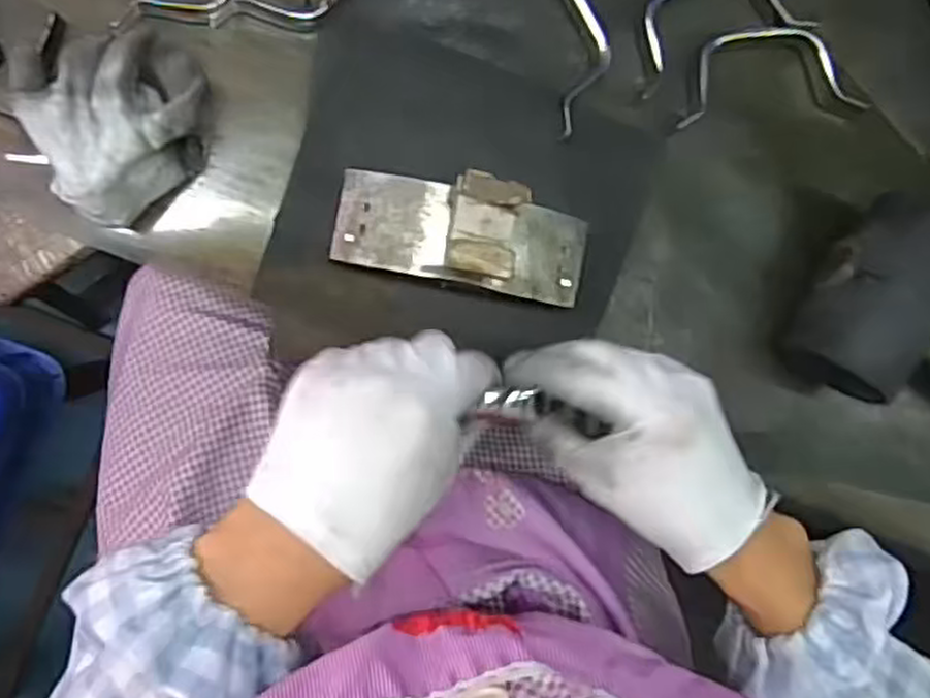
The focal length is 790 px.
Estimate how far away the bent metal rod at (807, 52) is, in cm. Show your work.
Opposite edges: (674, 125), (869, 105)
Real span ≈ 12.3 cm
Apparent span = sqrt((869 - 674)^2 + (125 - 105)^2) = 196 px
Distance = focal length * real span / apparent span = 790 * 12.3 / 196 = 49.6 cm
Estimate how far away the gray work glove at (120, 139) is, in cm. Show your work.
Opposite edges: (113, 32), (113, 229)
Real span ≈ 10.5 cm
Apparent span = 229 - 32 = 197 px
Distance = focal length * real span / apparent span = 790 * 10.5 / 197 = 42.1 cm
